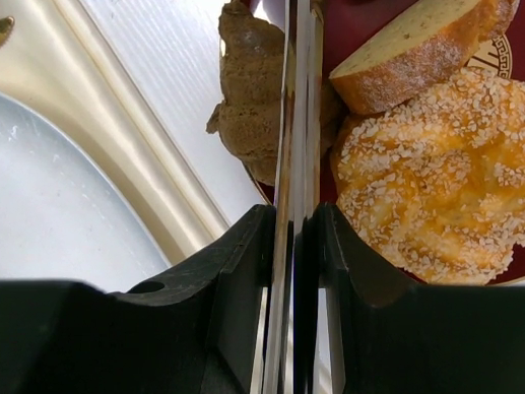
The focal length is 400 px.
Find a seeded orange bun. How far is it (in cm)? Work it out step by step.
Location: (454, 176)
Edge pixels: (409, 102), (510, 260)
Span in the image = sqrt((510 - 409)^2 + (260 - 102)^2) = 188 px
Actual span ≈ 9.8 cm
Depth = focal length * actual span / span in the image = 400 * 9.8 / 188 = 20.9 cm
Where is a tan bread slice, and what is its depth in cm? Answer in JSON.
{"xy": [434, 34], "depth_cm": 16.9}
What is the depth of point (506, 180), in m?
0.200
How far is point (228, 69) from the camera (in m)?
0.208
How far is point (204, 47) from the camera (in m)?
0.248
